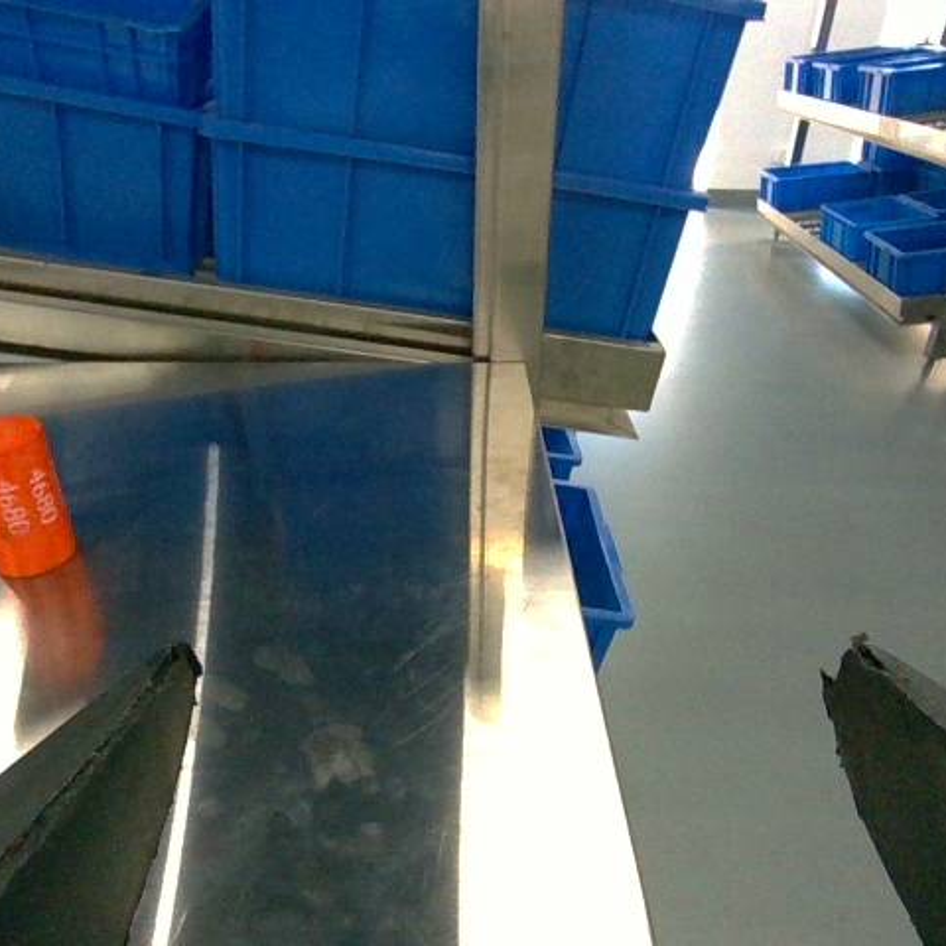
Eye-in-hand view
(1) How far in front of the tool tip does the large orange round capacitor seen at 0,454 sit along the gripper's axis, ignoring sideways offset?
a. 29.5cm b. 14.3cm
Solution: a
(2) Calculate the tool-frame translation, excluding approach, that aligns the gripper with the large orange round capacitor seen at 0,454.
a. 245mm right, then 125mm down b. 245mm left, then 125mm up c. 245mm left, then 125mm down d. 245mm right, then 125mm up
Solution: c
